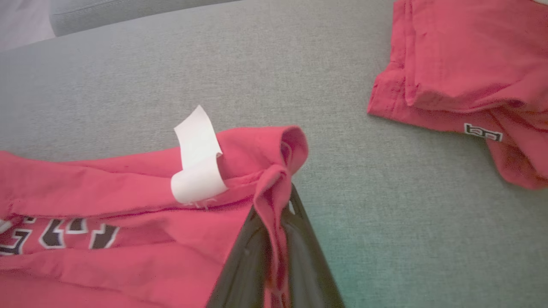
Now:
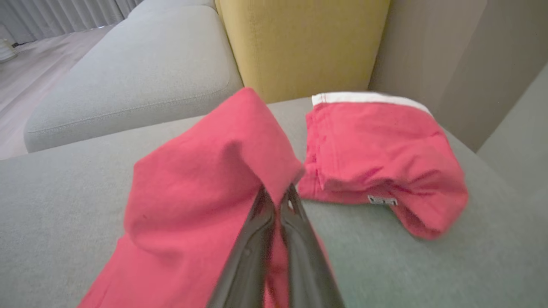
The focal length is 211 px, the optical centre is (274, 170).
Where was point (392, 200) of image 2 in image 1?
[496, 133]
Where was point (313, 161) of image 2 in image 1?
[399, 67]
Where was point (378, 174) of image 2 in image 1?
[499, 94]
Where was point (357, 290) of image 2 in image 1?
[422, 228]
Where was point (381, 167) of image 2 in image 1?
[504, 85]
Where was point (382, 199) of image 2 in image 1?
[482, 131]
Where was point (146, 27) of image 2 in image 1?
out of view
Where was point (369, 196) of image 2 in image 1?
[466, 124]
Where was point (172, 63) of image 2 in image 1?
out of view
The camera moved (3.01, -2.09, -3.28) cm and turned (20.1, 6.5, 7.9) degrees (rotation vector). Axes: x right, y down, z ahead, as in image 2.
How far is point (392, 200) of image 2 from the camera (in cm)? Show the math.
In image 1: (496, 133)
Lens distortion: too large to triangulate
Depth by eye ~ 20.2 cm
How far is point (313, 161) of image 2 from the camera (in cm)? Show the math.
In image 1: (399, 67)
Lens distortion: small
With the camera's turn undone = (399, 67) rotated by (-20.1, -6.5, -7.9) degrees = (350, 139)
Shift in x = 350 - 313 = 37 px
Pixels from centre = 350 - 274 = 76 px
Depth = (focal length * move right - pixels from centre * move ahead) / shift = (211 * 3.01 - 76 * (-3.28)) / 37 = (635.11 - (-249.28)) / 37 = 884.39 / 37 = 23.9 cm
